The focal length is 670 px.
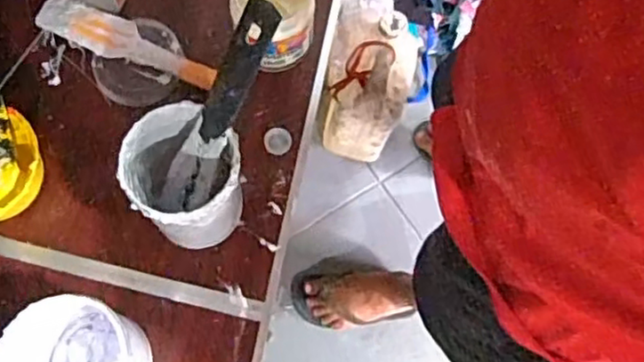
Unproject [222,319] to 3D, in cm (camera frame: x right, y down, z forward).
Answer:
(-9.6, 13.4, 65.0)

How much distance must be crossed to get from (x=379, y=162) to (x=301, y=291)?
1.026 feet

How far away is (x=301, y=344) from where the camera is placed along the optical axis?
1.296m

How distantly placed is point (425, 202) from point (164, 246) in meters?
0.827

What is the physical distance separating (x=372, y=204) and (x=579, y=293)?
0.954 metres

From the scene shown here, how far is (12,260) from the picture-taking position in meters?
0.635

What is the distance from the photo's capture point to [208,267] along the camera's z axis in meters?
0.665

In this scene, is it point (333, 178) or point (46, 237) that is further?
point (333, 178)

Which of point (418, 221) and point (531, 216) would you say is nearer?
point (531, 216)

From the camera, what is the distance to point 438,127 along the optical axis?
0.577 meters

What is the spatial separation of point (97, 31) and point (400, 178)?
2.745ft

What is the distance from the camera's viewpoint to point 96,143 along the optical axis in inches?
27.03

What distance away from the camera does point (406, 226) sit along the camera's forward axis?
139.5 centimetres

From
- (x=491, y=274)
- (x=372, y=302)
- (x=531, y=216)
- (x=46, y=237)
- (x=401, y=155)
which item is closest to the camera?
(x=531, y=216)

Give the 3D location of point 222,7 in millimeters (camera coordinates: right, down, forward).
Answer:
(-110, -194, 731)

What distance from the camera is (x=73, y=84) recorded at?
69.8 centimetres

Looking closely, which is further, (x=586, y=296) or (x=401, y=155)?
(x=401, y=155)

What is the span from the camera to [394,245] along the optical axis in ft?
4.527

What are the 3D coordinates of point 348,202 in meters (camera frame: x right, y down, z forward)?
(0.050, 0.043, 1.398)

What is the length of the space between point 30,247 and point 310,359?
758 millimetres

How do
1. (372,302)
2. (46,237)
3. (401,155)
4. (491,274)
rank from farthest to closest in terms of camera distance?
(401,155), (372,302), (46,237), (491,274)

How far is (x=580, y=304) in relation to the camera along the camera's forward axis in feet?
1.502

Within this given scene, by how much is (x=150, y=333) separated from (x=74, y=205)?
0.496ft
